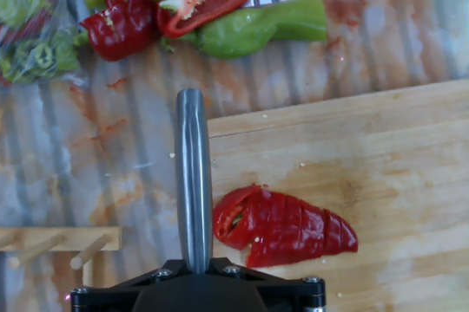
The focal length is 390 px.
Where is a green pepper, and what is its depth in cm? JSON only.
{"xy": [235, 35], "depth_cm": 36.5}
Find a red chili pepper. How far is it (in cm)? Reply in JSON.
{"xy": [123, 31], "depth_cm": 35.3}
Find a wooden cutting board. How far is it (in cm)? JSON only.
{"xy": [368, 154], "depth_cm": 37.3}
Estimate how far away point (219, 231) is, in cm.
35.7
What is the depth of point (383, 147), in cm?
37.3
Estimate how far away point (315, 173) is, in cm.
37.3
